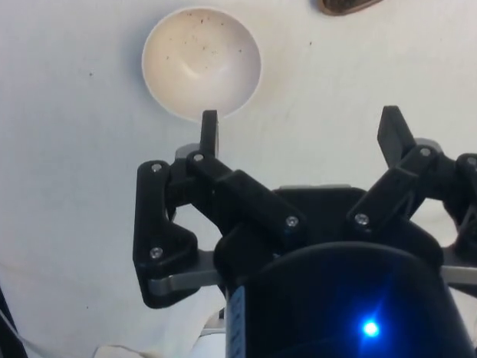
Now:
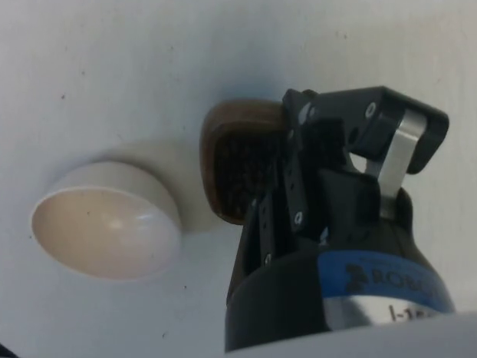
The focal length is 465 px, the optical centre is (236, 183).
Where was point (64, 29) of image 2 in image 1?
out of view
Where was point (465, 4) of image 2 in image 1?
out of view
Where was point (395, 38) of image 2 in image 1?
out of view
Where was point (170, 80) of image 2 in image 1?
out of view
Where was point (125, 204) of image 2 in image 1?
[199, 61]
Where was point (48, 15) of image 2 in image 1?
out of view
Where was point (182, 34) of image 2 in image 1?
out of view
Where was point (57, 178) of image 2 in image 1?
[155, 19]
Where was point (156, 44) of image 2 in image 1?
out of view
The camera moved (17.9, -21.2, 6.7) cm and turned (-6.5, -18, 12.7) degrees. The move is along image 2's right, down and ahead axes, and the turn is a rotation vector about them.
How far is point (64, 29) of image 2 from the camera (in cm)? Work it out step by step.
In image 1: out of view, so can't triangulate
Depth ≈ 30.7 cm
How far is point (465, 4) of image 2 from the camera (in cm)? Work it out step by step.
In image 1: out of view, so can't triangulate
Depth ≈ 28.1 cm
